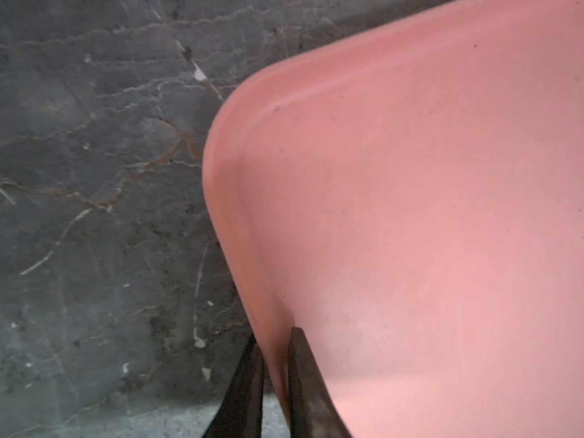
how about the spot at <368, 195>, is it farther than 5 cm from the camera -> Yes.
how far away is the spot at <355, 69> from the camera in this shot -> 9.3 cm.
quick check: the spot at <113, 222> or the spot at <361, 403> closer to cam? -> The spot at <113, 222>.
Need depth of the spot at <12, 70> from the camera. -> 7.5 cm.
